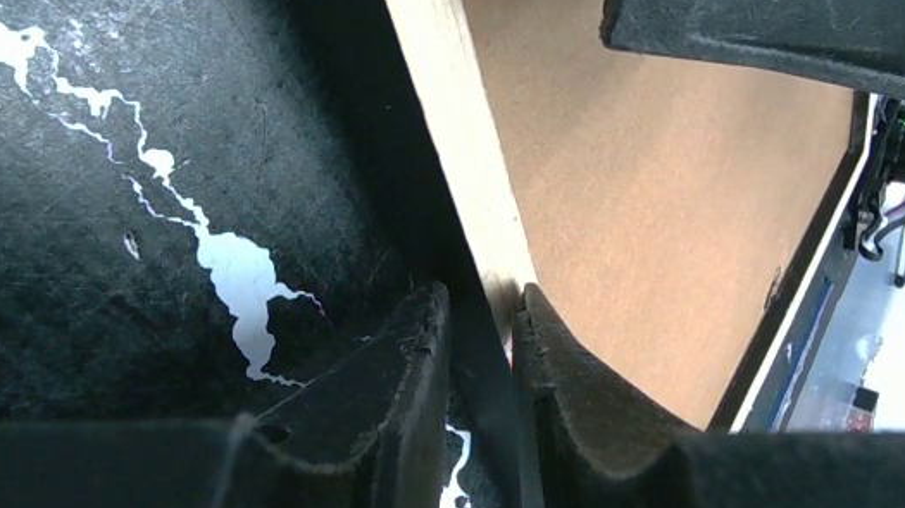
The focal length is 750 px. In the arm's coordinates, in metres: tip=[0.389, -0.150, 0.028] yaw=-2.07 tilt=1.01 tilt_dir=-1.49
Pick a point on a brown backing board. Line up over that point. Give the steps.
Brown backing board: at (671, 154)
Spot straight below the gripper: (476, 293)
Error right in the picture ≈ 0.102 m
Error up in the picture ≈ 0.002 m
Picture right, in the arm's axes = (cos(yaw), sin(yaw)) = (cos(-2.07), sin(-2.07)) = (-0.479, -0.878)
Picture up, in the arm's axes = (-sin(yaw), cos(yaw)) = (0.878, -0.479)
Move = error right · picture right + error up · picture up = 0.102 · (-0.479, -0.878) + 0.002 · (0.878, -0.479) = (-0.047, -0.091) m
Goal = tip + move = (0.389, -0.150) + (-0.047, -0.091) = (0.342, -0.241) m
Distance to move = √((-0.047)² + (-0.091)²) = 0.102 m
Already lined up (within 0.02 m)? 0.102 ≥ 0.02, so no
